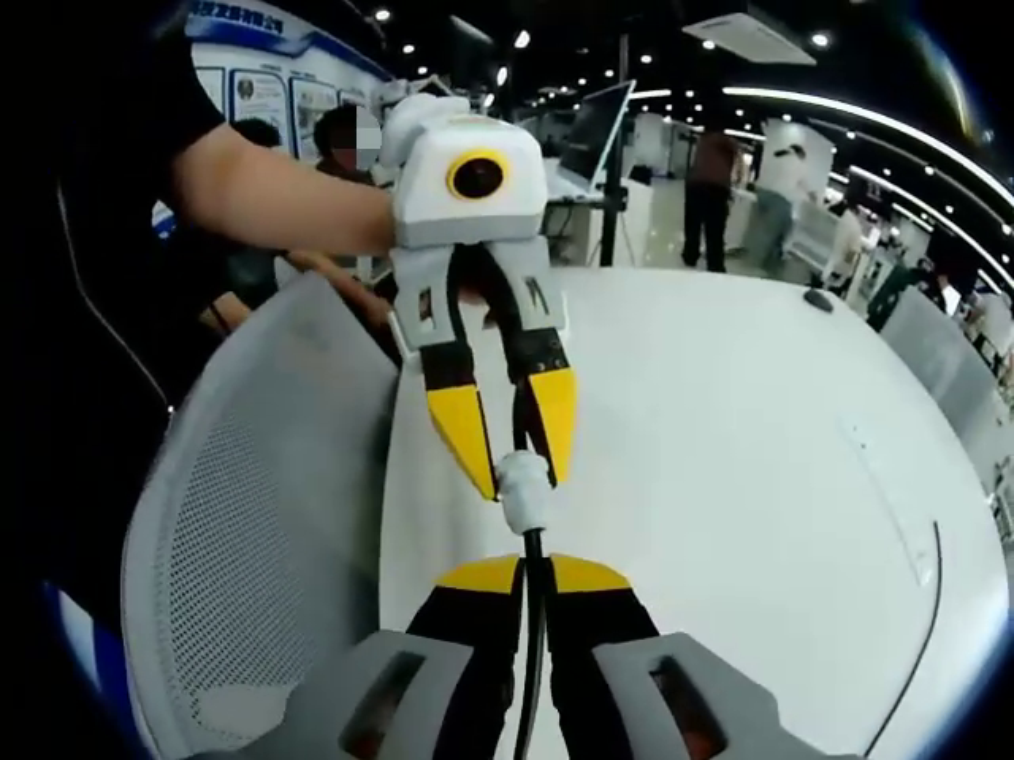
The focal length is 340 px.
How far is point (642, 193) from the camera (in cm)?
170.2
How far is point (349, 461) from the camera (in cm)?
27.6
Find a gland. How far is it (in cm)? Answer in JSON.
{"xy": [523, 480], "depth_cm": 12.3}
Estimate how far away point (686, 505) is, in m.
0.259
